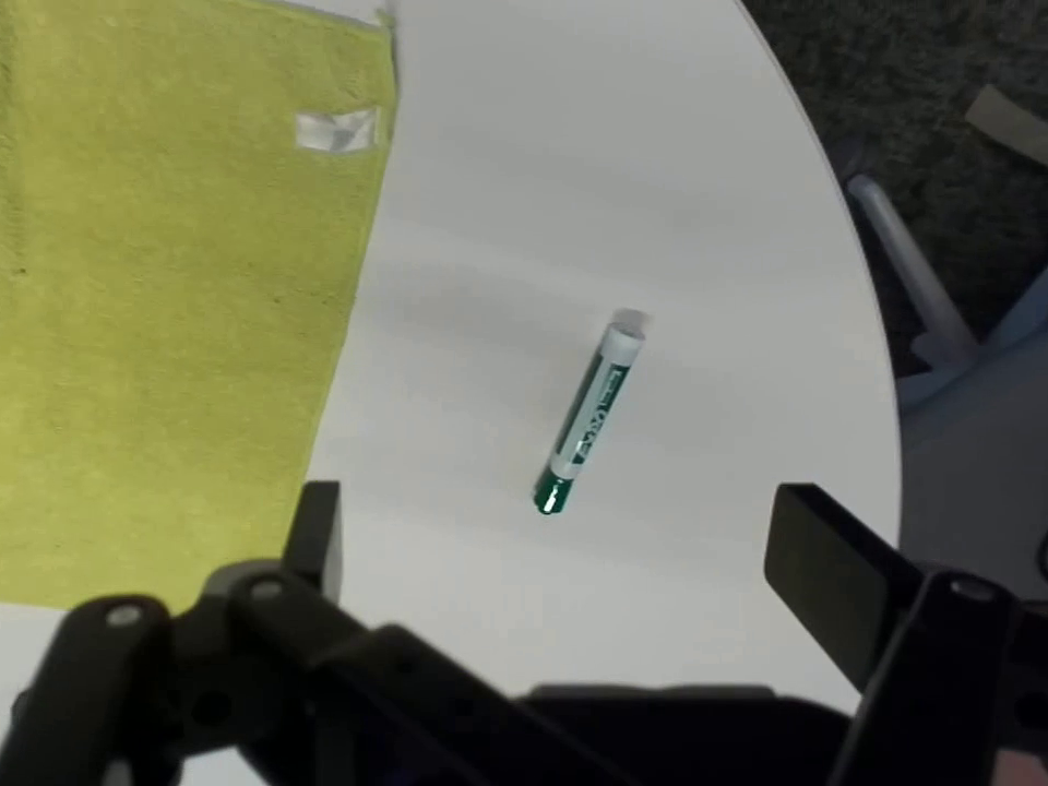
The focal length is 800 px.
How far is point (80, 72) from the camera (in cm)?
35.2
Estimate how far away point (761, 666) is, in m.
0.56
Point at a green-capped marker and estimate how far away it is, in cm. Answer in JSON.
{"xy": [591, 414], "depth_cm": 43.8}
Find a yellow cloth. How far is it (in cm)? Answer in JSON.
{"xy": [32, 326], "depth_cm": 40.8}
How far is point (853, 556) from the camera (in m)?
0.13
